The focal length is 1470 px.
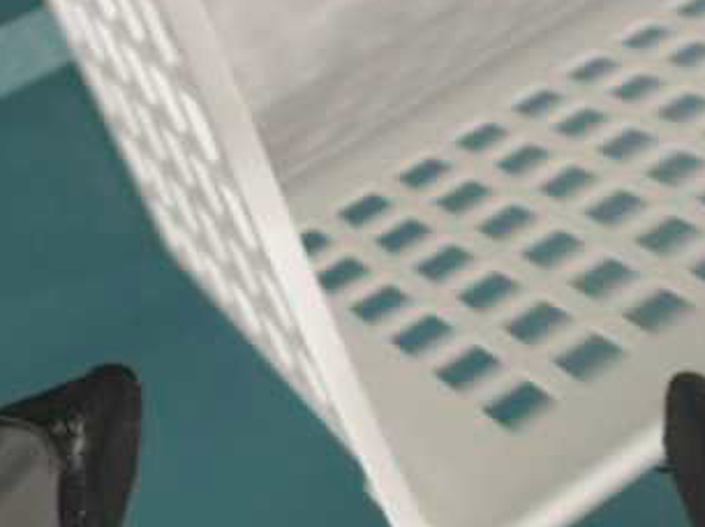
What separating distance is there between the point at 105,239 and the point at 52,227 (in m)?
0.012

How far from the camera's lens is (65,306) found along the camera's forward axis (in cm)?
32.0

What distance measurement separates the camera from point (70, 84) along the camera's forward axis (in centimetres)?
30.4

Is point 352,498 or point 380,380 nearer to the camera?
point 380,380

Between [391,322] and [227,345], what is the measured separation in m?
0.073

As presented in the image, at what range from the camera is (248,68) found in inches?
12.54

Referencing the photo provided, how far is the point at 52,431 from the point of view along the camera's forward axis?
13.7 centimetres

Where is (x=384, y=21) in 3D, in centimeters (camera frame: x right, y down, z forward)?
(0.7, -5.4, 33.1)

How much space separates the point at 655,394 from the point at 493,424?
2.8 centimetres

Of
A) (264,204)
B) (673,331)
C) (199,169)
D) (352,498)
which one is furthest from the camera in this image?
(352,498)

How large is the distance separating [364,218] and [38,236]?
0.069 m

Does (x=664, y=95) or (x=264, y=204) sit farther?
(x=664, y=95)

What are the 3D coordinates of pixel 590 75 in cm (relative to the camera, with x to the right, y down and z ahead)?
(5.4, -4.3, 33.5)

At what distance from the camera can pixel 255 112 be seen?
322 millimetres

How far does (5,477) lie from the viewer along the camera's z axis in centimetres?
11.9

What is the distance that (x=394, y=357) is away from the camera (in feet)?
0.890

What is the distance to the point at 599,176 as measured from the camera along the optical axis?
29.6cm

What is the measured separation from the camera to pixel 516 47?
13.60 inches

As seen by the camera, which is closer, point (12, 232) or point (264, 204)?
point (264, 204)

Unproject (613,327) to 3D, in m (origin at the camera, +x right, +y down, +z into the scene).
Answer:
(0.046, 0.011, 0.260)

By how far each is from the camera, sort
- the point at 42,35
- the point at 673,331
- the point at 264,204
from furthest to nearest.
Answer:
the point at 42,35 → the point at 673,331 → the point at 264,204

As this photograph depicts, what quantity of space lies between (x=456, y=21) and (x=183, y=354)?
0.322 ft
